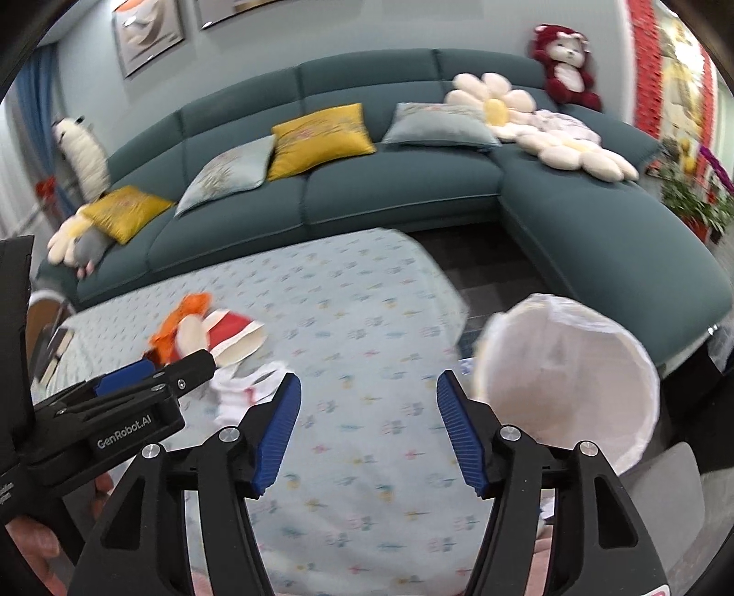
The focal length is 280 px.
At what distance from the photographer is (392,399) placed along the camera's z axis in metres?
0.304

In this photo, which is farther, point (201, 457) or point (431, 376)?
point (431, 376)

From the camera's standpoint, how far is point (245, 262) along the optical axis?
546mm

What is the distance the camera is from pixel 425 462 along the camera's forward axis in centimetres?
24.8

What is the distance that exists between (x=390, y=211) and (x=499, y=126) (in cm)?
79.3

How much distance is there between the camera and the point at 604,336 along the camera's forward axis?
284 mm

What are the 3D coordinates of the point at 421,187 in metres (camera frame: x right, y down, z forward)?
(0.172, -0.393, 0.857)

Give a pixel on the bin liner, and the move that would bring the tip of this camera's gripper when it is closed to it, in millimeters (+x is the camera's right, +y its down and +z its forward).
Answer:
(569, 381), offset (318, 79, 231)

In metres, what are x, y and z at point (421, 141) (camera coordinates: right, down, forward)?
(0.195, -0.620, 0.915)

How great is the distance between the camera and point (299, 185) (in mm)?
941

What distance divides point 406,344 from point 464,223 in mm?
799

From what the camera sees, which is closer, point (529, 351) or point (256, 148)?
point (529, 351)

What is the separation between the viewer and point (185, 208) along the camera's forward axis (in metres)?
0.947

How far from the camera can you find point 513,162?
83.5 cm

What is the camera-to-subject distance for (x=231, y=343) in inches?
13.76

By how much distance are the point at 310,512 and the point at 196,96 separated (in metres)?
1.886

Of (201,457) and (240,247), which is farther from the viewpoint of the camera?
(240,247)

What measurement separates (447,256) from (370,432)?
3.226ft
